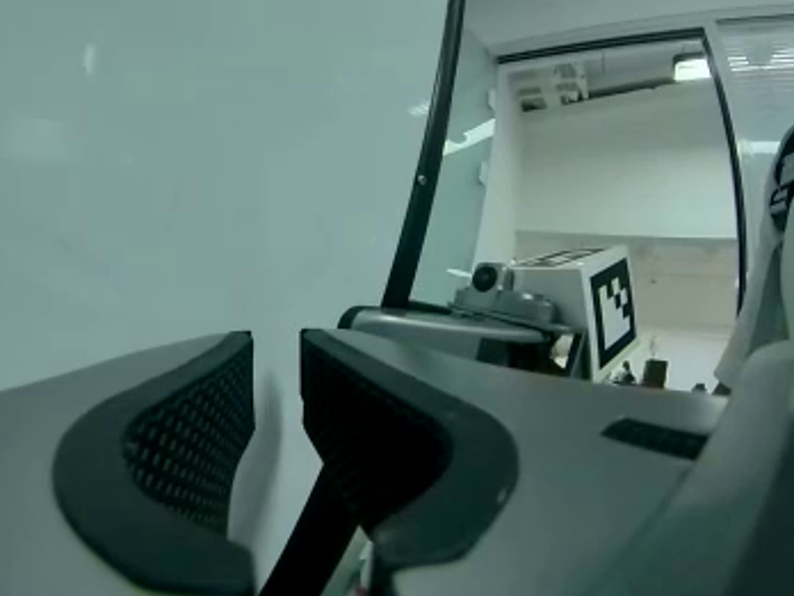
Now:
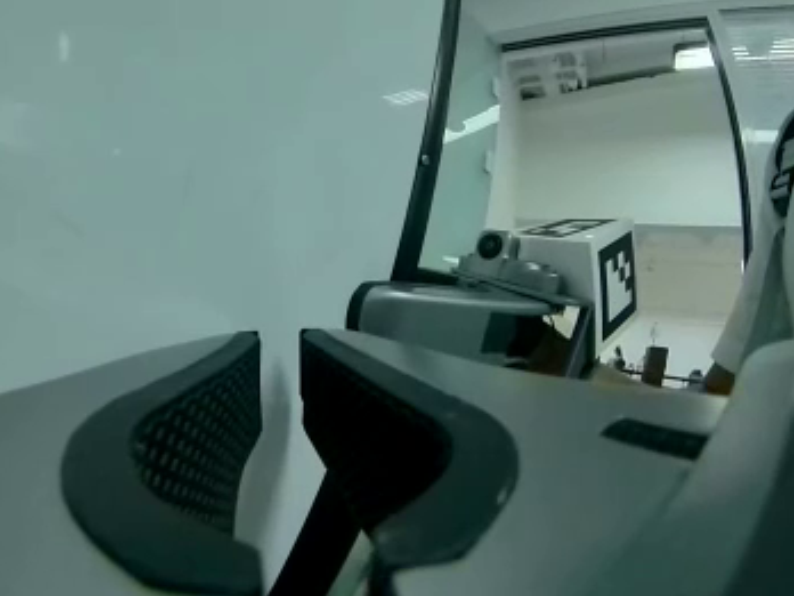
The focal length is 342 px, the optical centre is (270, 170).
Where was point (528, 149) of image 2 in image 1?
[527, 162]
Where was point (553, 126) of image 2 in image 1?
[552, 139]
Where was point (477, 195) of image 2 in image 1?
[471, 205]
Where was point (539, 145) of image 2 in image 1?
[539, 157]
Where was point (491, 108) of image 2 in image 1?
[487, 121]
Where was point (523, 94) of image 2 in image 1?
[524, 106]
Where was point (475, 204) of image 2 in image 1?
[469, 215]
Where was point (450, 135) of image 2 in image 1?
[449, 148]
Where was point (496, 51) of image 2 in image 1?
[493, 63]
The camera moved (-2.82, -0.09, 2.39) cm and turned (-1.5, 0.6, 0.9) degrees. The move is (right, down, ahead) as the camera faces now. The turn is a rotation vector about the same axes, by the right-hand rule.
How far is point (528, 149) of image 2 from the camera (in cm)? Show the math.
In image 1: (527, 162)
Lens distortion: too large to triangulate
Estimated depth ≈ 263.1 cm
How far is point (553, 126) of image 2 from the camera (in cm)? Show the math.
In image 1: (552, 139)
Lens distortion: too large to triangulate
Estimated depth ≈ 253.1 cm
